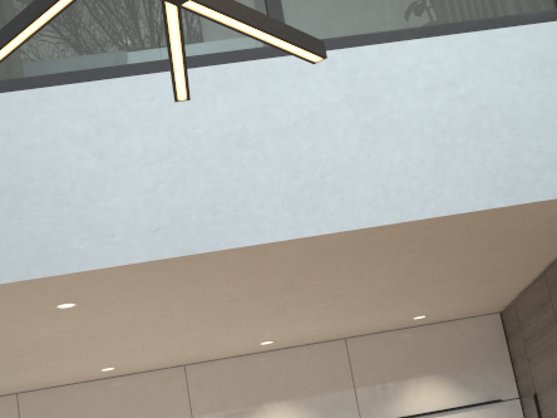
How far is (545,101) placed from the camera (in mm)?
4115

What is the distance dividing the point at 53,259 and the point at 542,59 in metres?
1.94

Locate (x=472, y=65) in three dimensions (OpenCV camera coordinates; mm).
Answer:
(729, -538, 4148)

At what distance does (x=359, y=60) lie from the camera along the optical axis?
4.14 meters

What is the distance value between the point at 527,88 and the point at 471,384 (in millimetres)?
2231

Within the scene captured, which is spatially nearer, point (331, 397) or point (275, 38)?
point (275, 38)

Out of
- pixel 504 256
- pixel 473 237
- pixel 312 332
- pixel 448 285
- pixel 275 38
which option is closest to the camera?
pixel 275 38

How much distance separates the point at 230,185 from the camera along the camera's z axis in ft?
13.0

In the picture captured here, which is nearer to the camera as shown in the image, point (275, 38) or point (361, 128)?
point (275, 38)

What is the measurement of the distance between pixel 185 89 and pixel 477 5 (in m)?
2.81

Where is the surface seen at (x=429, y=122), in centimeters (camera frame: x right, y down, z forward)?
(56, -32, 407)

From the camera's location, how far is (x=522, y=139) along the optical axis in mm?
4065

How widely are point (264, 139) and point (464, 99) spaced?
76 centimetres

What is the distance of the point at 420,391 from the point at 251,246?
2.27 meters

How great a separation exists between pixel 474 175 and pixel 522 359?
2006mm

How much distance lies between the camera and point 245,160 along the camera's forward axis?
13.1 ft

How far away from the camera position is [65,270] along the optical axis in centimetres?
386

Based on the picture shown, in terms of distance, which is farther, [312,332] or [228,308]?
[312,332]

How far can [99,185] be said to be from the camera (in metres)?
3.95

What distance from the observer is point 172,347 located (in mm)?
5358

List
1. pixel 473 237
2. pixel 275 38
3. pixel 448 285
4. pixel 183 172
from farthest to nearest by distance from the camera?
pixel 448 285, pixel 473 237, pixel 183 172, pixel 275 38

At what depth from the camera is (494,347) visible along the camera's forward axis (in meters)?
5.94

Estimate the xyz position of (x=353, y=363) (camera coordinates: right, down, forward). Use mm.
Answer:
(398, 819, 5887)
